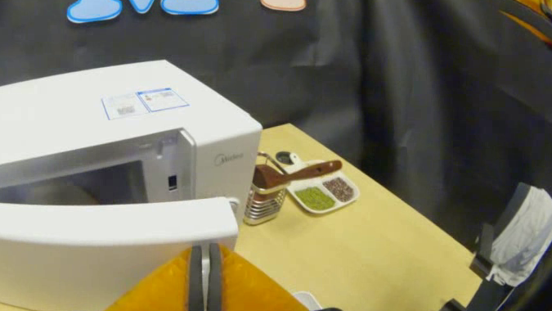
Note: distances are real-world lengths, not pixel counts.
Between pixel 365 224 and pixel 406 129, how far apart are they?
53.7 centimetres

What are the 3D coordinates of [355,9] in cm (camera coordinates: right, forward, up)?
(32.7, 77.9, 56.6)

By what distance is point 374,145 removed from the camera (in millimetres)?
1012

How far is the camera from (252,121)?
0.881ft

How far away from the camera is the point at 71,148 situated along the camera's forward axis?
6.57 inches

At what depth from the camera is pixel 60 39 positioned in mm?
339

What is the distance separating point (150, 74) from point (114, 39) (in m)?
0.21

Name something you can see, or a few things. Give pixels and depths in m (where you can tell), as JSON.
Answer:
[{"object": "metal holder", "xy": [263, 205], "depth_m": 0.456}, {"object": "wooden table", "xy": [376, 258], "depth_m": 0.463}, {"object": "white microwave", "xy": [65, 119], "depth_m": 0.198}, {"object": "white divided dish", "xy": [323, 192], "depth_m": 0.593}, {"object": "white sleeve", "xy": [527, 225]}]

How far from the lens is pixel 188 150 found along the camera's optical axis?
0.23 m

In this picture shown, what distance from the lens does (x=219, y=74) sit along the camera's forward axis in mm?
642

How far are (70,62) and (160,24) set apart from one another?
0.745ft

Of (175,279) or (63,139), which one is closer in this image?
(175,279)

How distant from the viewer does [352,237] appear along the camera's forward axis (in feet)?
1.66

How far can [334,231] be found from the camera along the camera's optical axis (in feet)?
1.69

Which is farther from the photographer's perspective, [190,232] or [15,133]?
[15,133]

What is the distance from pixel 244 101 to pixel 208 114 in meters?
0.48

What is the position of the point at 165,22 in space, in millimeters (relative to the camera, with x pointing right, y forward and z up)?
(-234, 482, 344)

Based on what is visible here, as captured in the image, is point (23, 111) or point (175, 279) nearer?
point (175, 279)
